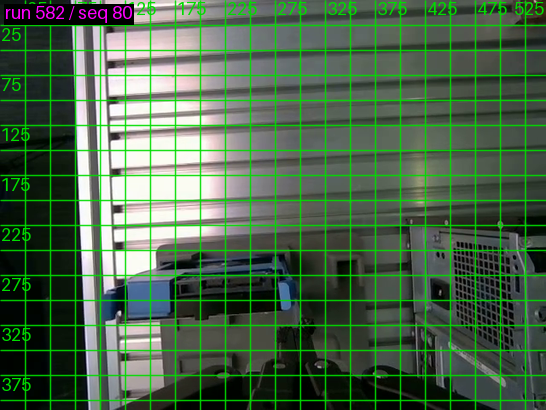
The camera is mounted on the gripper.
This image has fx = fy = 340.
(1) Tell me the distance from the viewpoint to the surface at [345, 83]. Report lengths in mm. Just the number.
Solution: 365
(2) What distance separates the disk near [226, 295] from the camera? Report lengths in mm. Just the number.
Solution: 207
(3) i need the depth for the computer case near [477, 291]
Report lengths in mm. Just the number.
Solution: 263
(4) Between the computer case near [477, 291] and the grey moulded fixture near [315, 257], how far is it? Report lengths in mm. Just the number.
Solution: 150
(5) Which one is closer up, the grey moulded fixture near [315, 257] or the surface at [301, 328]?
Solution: surface at [301, 328]
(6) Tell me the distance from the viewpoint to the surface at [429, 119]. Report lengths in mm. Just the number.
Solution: 366
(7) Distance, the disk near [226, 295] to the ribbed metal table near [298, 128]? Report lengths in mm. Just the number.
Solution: 217
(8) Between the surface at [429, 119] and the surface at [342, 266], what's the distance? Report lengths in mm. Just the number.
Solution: 186
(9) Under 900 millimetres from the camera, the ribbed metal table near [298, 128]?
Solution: yes
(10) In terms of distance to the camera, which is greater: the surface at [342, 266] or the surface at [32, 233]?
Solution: surface at [32, 233]
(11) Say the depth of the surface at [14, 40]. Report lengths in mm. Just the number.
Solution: 1202
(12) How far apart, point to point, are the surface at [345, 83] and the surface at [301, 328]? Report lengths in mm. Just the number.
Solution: 289
